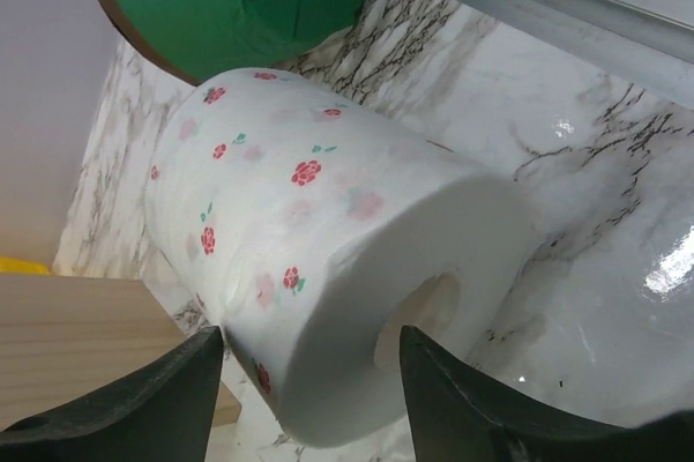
Q1. Splitting the image down the middle, would the right piece hold less or more of the green roll seen at (194,38) than the left piece?
A1. Less.

Q2. Splitting the image with a vertical line between the white paper towel roll seen at (303,211) and the green roll seen at (194,38), is the white paper towel roll seen at (303,211) in the left or right part?
A2. Right.

Q3. Sorting by position in the frame with the highest in the image listed first, which of the white paper towel roll seen at (303,211) or the green roll seen at (194,38) comes first?
A3. The green roll.

Q4. Taking image rows numbered from the bottom, is the row of the white paper towel roll seen at (303,211) minus the row of the green roll seen at (194,38) negative or positive?
A4. Negative.

